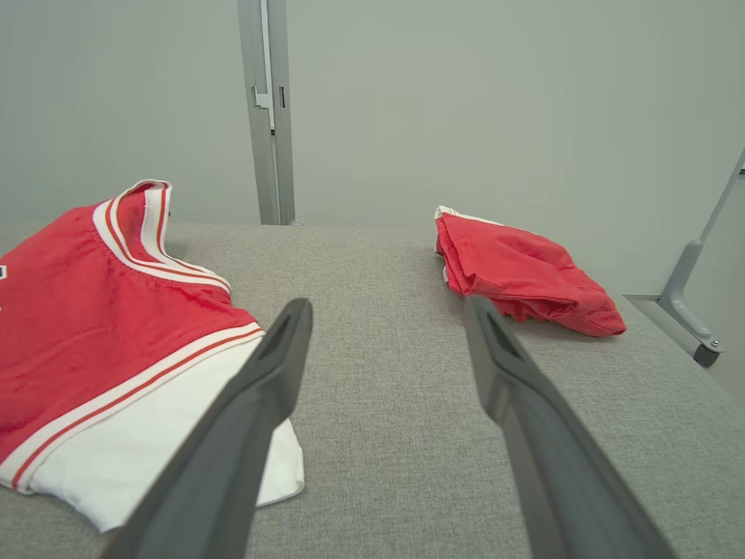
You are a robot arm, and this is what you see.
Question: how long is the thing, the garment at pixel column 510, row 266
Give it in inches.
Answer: 6.0 inches

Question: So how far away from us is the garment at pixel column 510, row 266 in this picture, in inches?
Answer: 12.8 inches

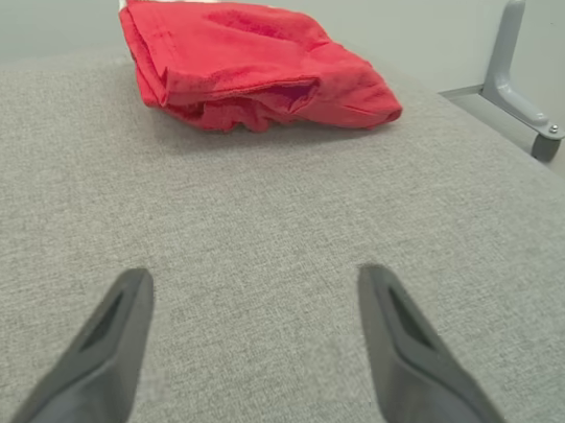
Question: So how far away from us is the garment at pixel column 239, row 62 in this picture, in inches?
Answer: 11.3 inches

